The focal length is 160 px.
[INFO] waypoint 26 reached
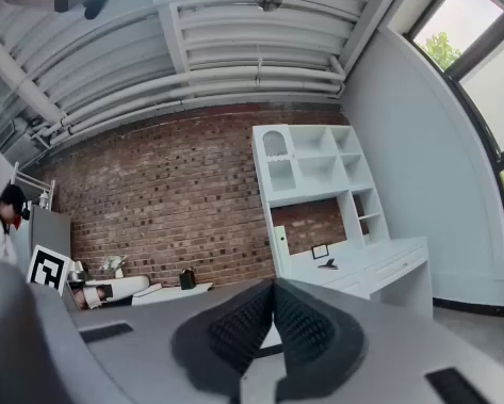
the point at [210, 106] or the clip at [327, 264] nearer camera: clip at [327, 264]
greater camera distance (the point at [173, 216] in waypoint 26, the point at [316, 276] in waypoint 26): point at [173, 216] in waypoint 26
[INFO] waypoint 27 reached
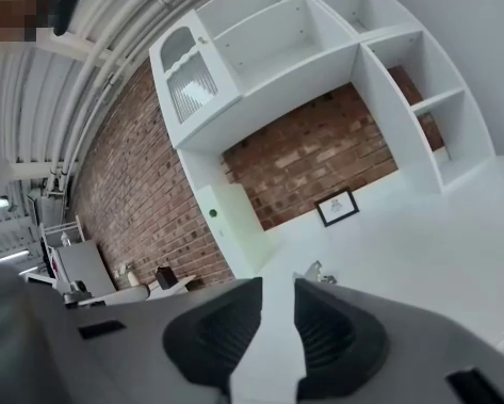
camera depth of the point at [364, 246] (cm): 31
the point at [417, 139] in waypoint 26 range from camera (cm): 84
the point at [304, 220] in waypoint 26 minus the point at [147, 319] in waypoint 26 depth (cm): 136
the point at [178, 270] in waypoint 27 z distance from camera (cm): 110
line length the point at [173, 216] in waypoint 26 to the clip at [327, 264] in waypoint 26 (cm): 131
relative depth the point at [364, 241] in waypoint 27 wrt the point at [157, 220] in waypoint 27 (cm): -78
